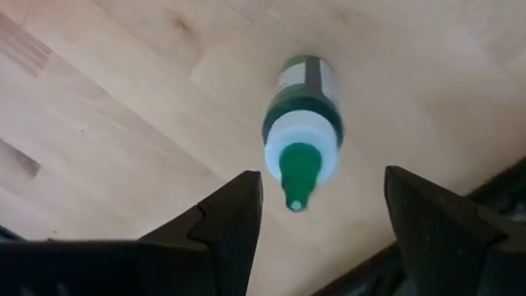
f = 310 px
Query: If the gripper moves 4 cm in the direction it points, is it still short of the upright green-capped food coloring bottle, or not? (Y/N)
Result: N
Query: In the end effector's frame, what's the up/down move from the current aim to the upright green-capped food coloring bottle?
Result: Looks like 1.0 cm up.
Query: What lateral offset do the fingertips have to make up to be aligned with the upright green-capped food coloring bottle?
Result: That's 0.7 cm left.
